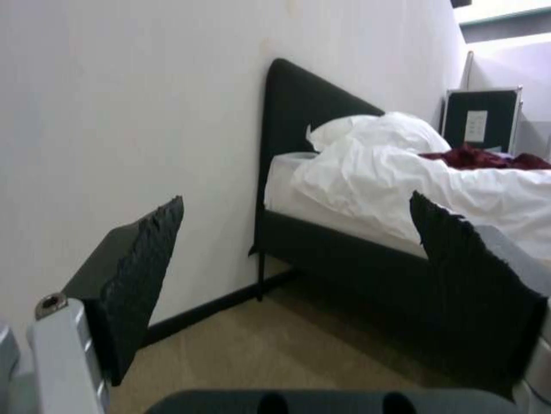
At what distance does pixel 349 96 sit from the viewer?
5.271 ft

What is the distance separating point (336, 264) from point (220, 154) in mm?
519

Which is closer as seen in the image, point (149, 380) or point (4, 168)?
point (4, 168)

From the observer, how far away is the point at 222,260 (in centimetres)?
112.4

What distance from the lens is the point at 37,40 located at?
621 millimetres

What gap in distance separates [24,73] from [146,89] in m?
0.267

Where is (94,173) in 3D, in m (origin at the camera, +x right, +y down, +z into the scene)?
(-0.488, -0.069, 0.742)

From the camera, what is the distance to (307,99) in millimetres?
1319

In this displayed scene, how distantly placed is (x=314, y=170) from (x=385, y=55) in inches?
53.74

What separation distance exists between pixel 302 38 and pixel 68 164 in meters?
1.016

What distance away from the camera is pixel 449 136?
11.231 ft

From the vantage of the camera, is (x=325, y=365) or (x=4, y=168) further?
(x=325, y=365)

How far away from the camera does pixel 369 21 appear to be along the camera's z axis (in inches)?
69.23

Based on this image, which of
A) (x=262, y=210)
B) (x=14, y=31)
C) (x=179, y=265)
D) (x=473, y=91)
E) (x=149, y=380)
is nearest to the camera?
(x=14, y=31)

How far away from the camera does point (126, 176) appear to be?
804 mm

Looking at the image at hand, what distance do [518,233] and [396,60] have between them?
5.884ft

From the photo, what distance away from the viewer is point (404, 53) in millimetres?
2291

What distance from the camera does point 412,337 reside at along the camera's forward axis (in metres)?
1.088

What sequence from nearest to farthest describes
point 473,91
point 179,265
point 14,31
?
point 14,31 → point 179,265 → point 473,91

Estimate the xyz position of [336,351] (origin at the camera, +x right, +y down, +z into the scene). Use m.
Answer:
(0.211, 0.378, 0.982)

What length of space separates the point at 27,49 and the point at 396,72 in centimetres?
226.7

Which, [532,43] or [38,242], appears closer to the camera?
[38,242]

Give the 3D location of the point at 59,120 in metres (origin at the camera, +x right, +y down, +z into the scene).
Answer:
(-0.528, -0.159, 0.670)
